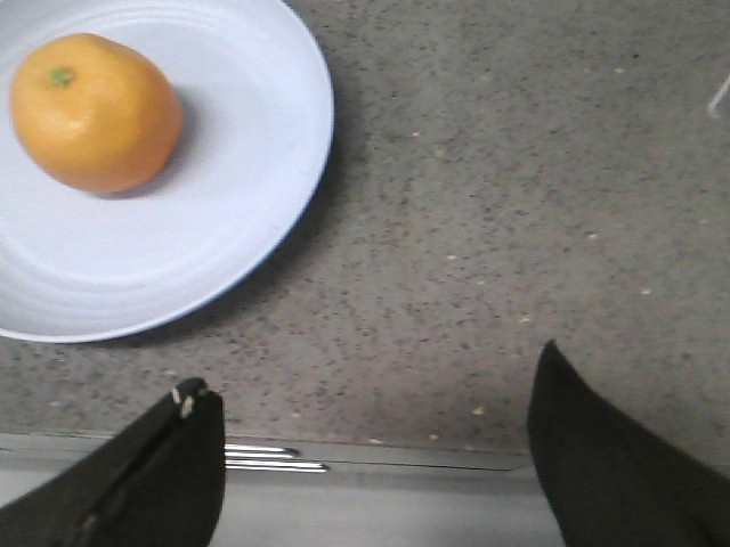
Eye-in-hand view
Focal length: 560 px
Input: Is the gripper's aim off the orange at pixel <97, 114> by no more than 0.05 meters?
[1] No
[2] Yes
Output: 1
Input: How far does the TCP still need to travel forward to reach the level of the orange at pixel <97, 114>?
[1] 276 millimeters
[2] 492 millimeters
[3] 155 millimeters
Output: 3
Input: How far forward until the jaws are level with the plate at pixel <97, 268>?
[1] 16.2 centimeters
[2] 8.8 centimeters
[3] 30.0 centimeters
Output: 1
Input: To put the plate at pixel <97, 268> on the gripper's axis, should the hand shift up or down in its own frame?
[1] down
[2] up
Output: 1
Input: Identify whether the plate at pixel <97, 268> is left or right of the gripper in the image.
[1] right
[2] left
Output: 2
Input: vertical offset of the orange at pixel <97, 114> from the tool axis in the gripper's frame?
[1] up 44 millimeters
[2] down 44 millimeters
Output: 1
